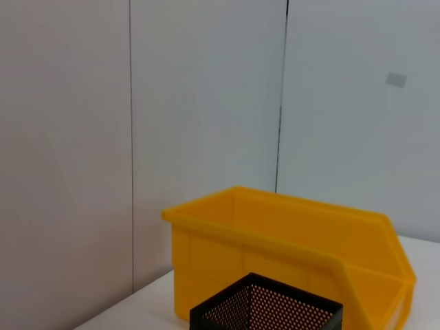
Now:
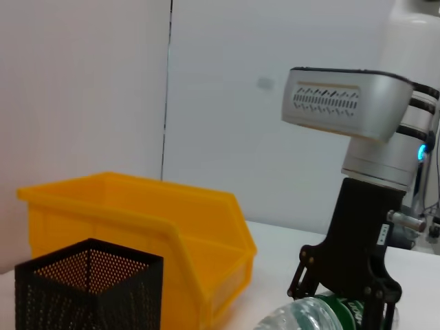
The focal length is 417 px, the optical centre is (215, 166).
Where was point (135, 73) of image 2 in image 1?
[252, 77]
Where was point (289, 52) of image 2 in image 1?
[424, 42]
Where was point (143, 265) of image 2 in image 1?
[316, 309]
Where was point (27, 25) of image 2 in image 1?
[159, 41]
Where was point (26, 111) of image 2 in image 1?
[159, 127]
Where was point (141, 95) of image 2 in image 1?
[258, 99]
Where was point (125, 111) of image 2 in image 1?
[243, 117]
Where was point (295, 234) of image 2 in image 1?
[435, 249]
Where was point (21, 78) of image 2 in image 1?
[154, 94]
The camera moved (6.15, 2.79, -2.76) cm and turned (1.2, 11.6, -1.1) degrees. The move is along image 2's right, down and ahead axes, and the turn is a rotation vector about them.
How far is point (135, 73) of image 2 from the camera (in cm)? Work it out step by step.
Same point in image 1: (252, 77)
Lens distortion: small
Without the rotation = (252, 77) rotated by (-1.2, -11.6, 1.1) degrees = (169, 86)
Shift in x = 169 - 135 = 34 px
Pixels from centre = 169 - 215 = -46 px
Depth = (focal length * move right - pixels from centre * move ahead) / shift = (417 * 6.15 - (-46) * (-2.76)) / 34 = (2564.55 - 126.96) / 34 = 2437.59 / 34 = 71.7 cm
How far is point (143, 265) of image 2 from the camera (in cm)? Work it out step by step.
Same point in image 1: (316, 309)
Lens distortion: small
Without the rotation = (316, 309) rotated by (-1.2, -11.6, 1.1) degrees = (227, 316)
Shift in x = 227 - 143 = 84 px
Pixels from centre = 227 - 215 = 12 px
Depth = (focal length * move right - pixels from centre * move ahead) / shift = (417 * 6.15 - 12 * (-2.76)) / 84 = (2564.55 - (-33.12)) / 84 = 2597.67 / 84 = 30.9 cm
